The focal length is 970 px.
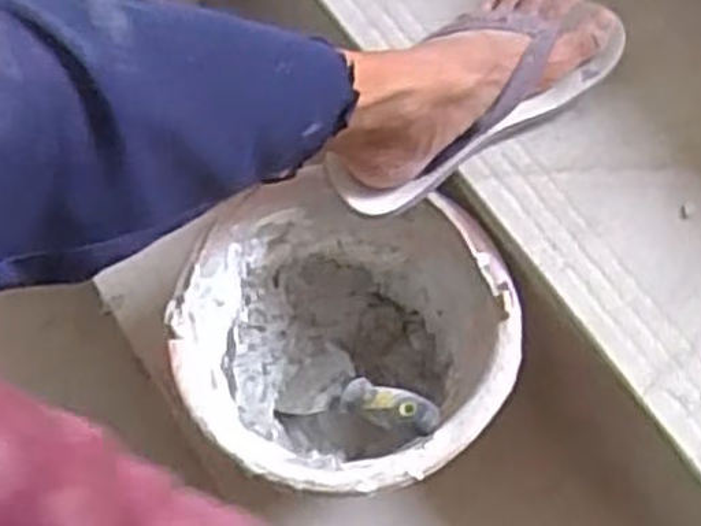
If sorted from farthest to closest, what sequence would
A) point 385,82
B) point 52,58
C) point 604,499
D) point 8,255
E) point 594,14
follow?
point 604,499 → point 594,14 → point 385,82 → point 8,255 → point 52,58

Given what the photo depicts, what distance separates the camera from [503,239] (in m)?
0.732

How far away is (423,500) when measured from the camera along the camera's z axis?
2.810 ft

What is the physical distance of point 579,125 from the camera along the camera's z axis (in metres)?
0.760

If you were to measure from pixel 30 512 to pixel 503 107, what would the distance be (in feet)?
1.718

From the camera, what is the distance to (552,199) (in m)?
0.739

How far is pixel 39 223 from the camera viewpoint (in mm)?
467

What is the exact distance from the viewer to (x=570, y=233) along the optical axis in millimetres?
725

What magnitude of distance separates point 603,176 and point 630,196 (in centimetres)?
2.6

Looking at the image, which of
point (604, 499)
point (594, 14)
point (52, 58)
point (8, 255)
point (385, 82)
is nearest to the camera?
point (52, 58)

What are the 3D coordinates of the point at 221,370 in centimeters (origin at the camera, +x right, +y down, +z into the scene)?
(-10.2, 8.5, 76.6)

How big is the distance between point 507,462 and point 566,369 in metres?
0.098

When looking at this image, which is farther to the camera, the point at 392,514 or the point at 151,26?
the point at 392,514

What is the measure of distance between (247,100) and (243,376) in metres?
0.317

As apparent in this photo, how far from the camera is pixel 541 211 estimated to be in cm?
73.5

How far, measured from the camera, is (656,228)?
0.725 m

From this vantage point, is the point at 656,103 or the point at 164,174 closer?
the point at 164,174

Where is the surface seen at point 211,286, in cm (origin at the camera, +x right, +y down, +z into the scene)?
(-10.8, 1.9, 75.0)

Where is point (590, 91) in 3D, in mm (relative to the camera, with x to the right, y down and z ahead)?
(190, -136, 768)

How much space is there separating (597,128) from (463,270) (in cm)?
15.7

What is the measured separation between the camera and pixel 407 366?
87.6 cm

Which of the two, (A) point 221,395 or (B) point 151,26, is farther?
(A) point 221,395

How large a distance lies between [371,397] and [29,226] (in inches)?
13.91
